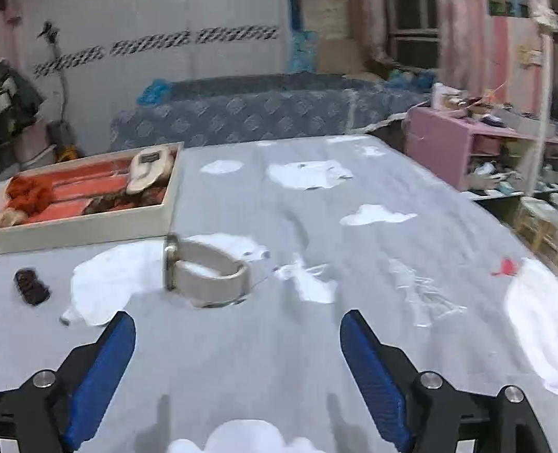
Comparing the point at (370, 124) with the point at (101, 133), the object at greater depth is the point at (101, 133).
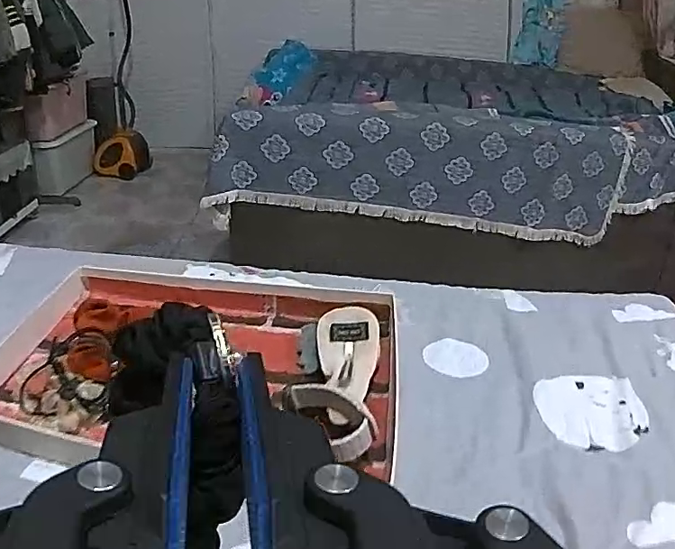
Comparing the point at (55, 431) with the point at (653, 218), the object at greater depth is the point at (653, 218).
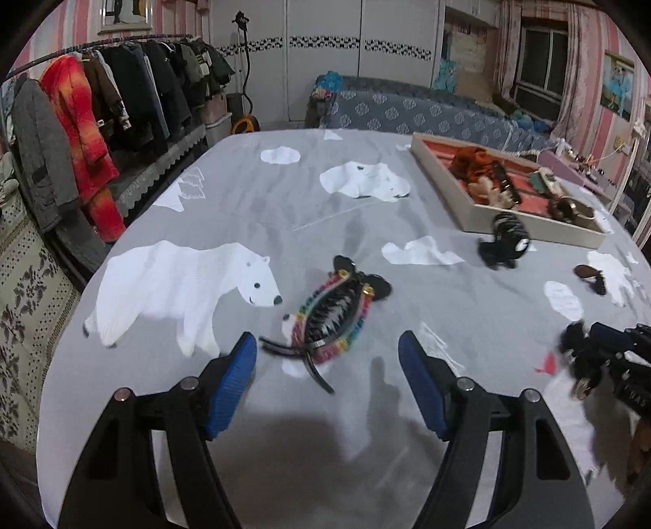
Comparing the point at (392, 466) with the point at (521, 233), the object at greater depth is the point at (521, 233).
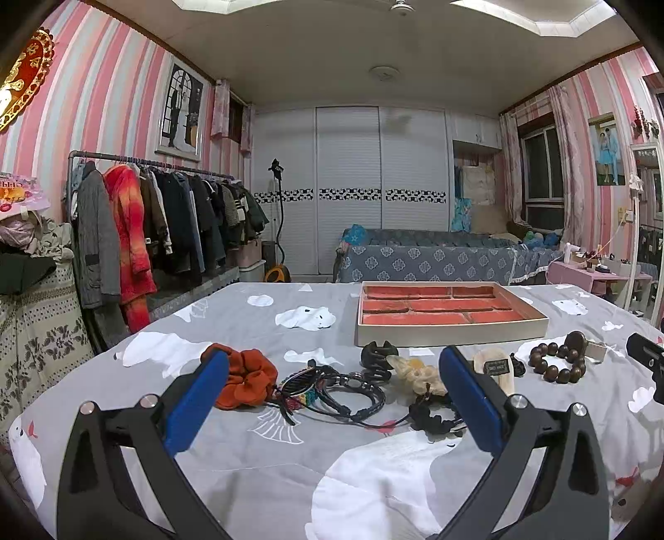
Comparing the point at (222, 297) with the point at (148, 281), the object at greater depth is the point at (148, 281).
